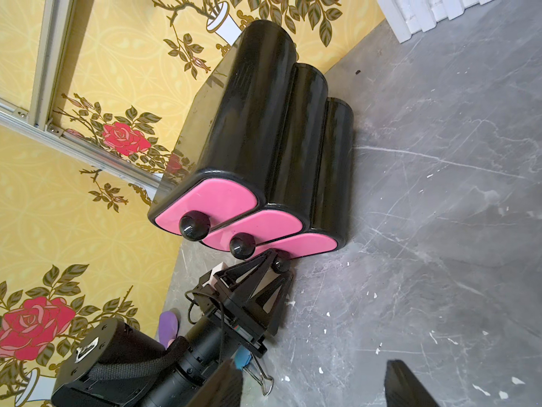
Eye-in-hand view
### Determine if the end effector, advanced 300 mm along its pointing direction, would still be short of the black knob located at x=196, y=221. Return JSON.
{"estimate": false}

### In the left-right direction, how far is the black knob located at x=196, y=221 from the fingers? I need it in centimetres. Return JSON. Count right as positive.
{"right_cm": -11.7}

